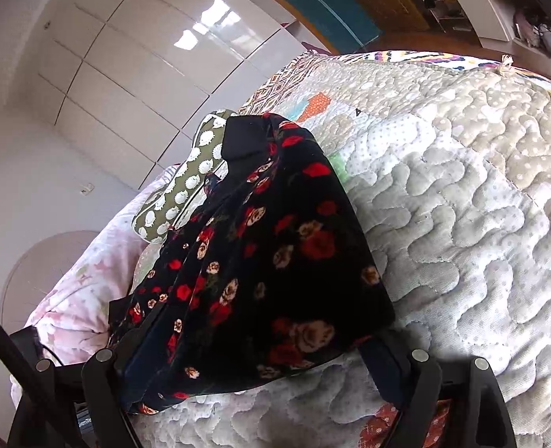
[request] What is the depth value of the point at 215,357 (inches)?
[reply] roughly 3.9 inches
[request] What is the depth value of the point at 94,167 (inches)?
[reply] roughly 77.6 inches
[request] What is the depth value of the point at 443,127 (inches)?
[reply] roughly 4.7 inches
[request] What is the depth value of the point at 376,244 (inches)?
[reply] roughly 4.9 inches
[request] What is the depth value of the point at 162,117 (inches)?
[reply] roughly 74.6 inches
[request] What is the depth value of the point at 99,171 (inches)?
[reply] roughly 78.6 inches
